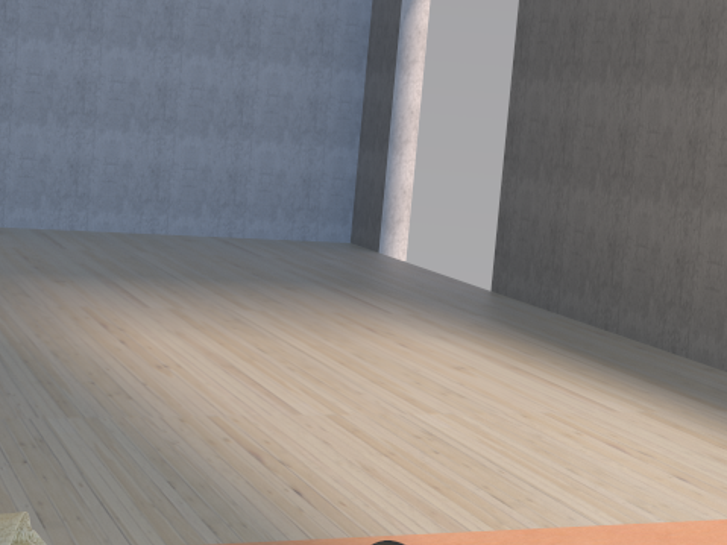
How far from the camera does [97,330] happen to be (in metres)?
5.02

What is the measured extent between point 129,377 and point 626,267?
2596mm

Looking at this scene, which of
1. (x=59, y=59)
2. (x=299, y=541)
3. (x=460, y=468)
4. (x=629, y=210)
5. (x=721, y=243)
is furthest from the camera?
(x=59, y=59)

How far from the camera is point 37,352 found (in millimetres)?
4518

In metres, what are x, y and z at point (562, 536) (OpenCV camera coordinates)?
(0.45, 0.59, 3.10)

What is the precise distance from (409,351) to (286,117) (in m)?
3.62

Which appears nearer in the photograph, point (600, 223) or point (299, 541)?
point (299, 541)

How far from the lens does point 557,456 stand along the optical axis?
3819 mm

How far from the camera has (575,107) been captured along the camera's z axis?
6.41 meters

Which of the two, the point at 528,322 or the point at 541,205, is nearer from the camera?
the point at 528,322

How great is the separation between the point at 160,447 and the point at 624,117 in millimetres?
3256

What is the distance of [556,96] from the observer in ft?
21.6

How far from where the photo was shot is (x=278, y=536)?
2916mm

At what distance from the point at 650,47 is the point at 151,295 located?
245 centimetres

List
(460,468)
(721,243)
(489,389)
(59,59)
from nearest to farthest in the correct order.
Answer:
1. (460,468)
2. (489,389)
3. (721,243)
4. (59,59)

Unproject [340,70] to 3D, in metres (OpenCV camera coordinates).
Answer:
(-0.15, -1.30, 8.60)

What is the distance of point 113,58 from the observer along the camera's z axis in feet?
26.3

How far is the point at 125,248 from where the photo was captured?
7472 mm

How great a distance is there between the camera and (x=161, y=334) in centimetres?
505

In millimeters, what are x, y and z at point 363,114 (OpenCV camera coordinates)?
(0, -1025, 8690)

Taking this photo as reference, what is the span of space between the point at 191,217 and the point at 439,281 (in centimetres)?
186

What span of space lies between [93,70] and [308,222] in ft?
5.58

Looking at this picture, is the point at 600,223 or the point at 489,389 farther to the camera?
the point at 600,223
